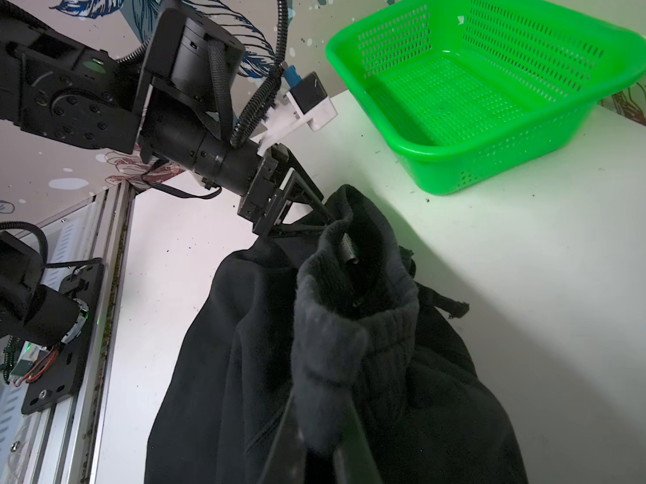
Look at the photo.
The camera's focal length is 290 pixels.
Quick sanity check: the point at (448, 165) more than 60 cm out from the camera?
no
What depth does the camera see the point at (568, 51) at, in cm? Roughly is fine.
Roughly 35 cm from the viewpoint.
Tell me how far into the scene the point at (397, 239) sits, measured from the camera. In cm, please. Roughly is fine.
Roughly 35 cm.
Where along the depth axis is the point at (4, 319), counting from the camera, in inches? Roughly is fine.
About 12 in.
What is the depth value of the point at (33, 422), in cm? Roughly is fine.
Somewhere near 35 cm.
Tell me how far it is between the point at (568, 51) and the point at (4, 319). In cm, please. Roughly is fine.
That's roughly 71 cm.
